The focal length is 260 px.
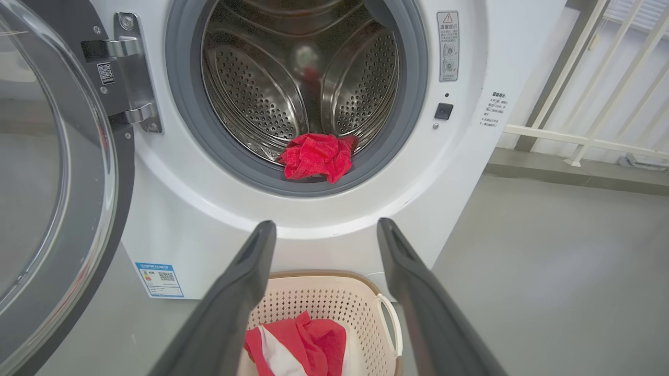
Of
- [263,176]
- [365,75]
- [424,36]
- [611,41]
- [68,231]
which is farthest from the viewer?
[611,41]

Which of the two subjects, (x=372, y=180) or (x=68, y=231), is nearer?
(x=68, y=231)

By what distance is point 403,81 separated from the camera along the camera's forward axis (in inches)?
13.73

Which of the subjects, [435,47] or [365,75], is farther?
[365,75]

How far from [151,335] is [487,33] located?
2.467 ft

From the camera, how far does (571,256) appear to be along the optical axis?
89.7 centimetres

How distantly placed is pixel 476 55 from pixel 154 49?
1.304ft

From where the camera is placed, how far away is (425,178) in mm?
419

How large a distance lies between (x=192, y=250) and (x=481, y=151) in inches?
20.22

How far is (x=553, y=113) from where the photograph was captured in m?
1.509

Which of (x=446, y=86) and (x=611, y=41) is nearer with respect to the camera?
(x=446, y=86)

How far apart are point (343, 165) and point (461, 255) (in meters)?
0.611

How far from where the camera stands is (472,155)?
0.390 m

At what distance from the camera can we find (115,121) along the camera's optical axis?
0.925ft

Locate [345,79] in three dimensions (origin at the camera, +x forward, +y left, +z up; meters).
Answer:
(0.653, -0.028, 0.315)

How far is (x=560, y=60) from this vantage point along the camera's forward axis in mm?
1310

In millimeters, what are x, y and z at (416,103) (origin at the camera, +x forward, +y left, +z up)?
(354, -114, 138)

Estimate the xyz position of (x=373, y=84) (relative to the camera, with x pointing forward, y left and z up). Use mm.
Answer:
(669, -103, 309)

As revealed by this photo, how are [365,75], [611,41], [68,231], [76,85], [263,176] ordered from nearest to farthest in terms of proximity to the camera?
[76,85]
[68,231]
[263,176]
[365,75]
[611,41]

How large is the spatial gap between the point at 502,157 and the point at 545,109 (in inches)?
12.65

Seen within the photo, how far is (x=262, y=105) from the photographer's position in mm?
693

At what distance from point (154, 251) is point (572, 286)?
1.130m

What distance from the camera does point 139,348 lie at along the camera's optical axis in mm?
476
